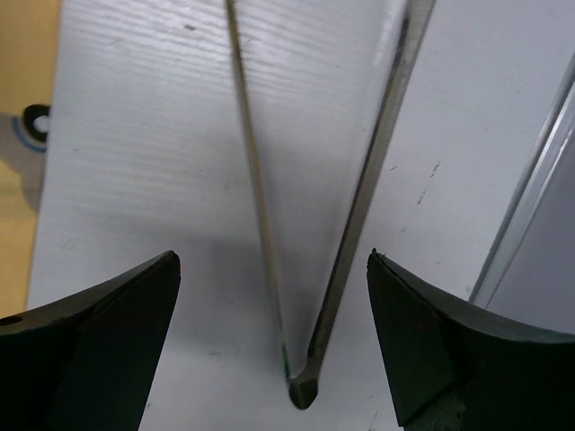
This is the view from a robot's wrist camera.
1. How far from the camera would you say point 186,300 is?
approximately 19.4 centimetres
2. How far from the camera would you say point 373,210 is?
approximately 19.2 centimetres
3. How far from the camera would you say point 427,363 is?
approximately 8.6 centimetres
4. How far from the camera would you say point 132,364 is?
approximately 10.6 centimetres
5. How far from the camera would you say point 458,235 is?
approximately 20.4 centimetres
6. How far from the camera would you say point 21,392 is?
approximately 6.3 centimetres
